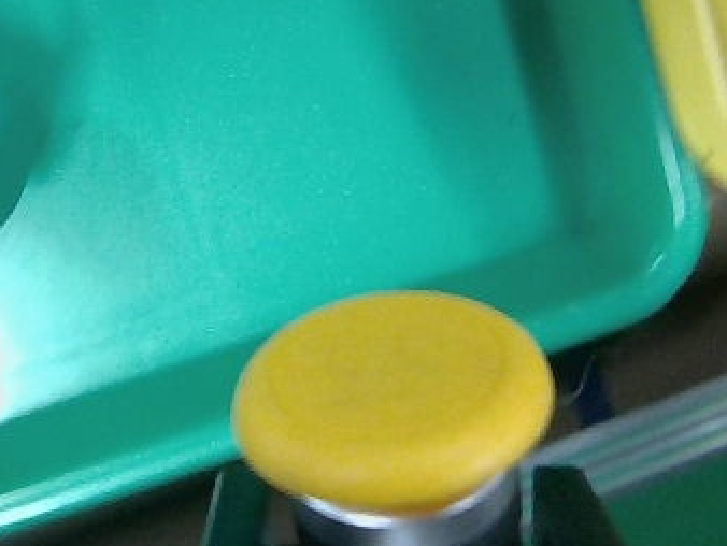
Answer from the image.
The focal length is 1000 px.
Measured across, the yellow button comes to 41 mm.
